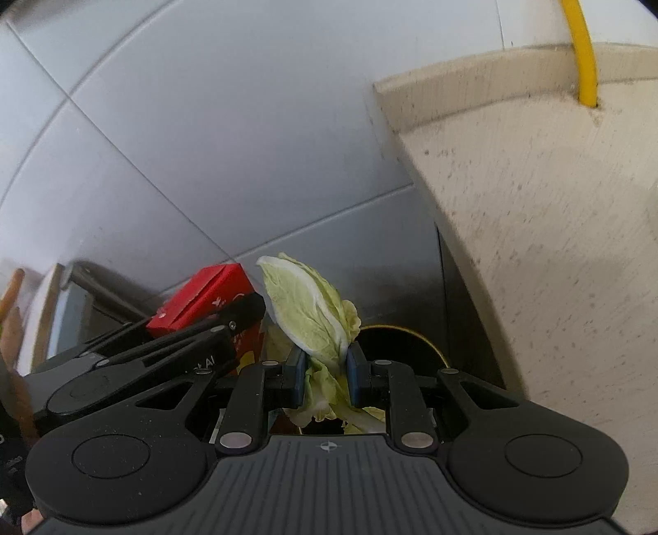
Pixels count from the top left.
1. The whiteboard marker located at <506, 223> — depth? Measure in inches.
Can't see any whiteboard marker
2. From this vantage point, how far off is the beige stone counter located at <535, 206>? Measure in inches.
5.8
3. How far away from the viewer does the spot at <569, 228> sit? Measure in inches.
5.2
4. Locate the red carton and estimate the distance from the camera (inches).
<202, 298>, 6.8 in
